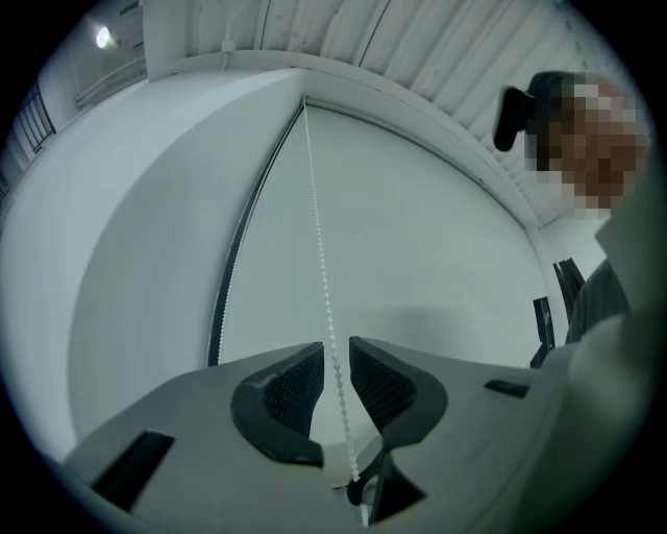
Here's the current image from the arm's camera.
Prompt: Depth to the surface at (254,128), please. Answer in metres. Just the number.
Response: 0.266

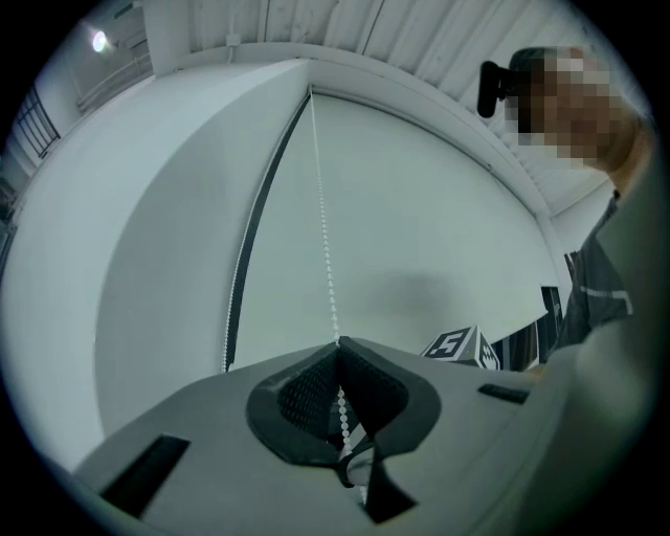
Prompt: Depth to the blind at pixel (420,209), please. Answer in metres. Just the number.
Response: 0.432

